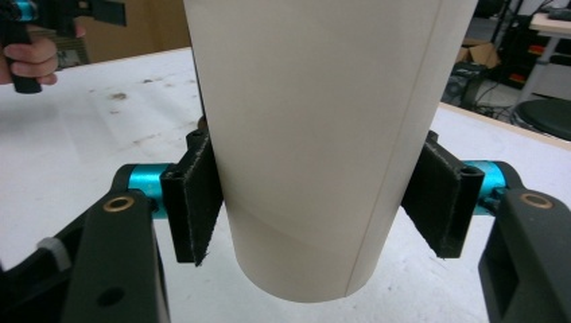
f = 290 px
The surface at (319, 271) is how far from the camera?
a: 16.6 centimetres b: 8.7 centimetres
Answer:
b
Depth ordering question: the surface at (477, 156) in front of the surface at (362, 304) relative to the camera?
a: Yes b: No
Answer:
b
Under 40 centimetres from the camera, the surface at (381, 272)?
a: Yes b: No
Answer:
a
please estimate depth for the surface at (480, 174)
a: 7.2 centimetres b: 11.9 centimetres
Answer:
a
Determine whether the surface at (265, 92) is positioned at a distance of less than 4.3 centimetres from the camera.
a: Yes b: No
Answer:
b
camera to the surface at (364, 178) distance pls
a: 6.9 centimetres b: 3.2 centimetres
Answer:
a
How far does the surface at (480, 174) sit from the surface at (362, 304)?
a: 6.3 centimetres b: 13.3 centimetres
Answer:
b
